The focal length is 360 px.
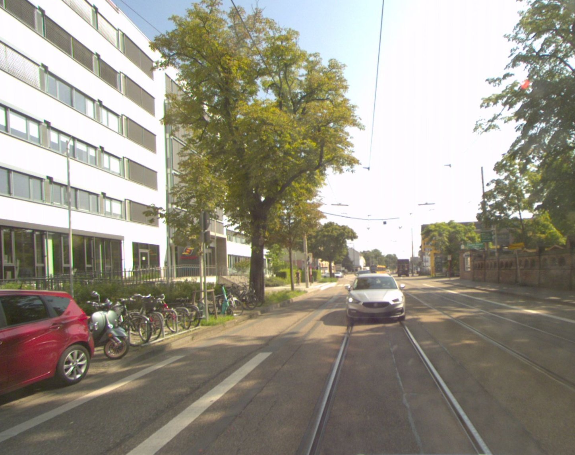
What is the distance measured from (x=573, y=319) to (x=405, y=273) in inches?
2668

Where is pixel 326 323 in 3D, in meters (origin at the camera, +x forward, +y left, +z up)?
(11.39, -1.32, -3.09)

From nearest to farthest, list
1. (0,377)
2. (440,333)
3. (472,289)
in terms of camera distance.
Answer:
(0,377) < (440,333) < (472,289)

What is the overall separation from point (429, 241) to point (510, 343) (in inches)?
1874

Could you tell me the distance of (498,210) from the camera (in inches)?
1052

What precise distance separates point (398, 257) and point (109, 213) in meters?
58.8

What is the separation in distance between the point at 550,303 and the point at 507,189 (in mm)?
16296

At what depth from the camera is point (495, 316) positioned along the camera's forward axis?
34.1 feet

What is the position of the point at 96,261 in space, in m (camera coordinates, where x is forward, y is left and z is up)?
(26.85, 12.09, -2.44)

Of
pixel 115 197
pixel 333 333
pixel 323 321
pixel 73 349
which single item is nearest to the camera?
pixel 73 349

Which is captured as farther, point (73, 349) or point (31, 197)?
point (31, 197)

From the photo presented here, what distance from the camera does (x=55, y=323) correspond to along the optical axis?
6019 millimetres

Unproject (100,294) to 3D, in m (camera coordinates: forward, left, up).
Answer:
(15.44, 6.92, -2.69)

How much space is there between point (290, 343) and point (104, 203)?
75.1 feet

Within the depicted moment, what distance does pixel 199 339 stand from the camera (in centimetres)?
996

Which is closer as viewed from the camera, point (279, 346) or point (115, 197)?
point (279, 346)

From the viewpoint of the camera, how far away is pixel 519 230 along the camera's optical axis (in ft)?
93.5

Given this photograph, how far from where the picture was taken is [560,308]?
39.3ft

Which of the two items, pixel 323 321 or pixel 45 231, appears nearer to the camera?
pixel 323 321

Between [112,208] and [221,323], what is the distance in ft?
63.0

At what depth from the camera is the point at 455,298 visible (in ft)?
58.5

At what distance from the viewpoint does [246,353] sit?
25.6 ft

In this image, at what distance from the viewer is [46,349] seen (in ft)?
18.8
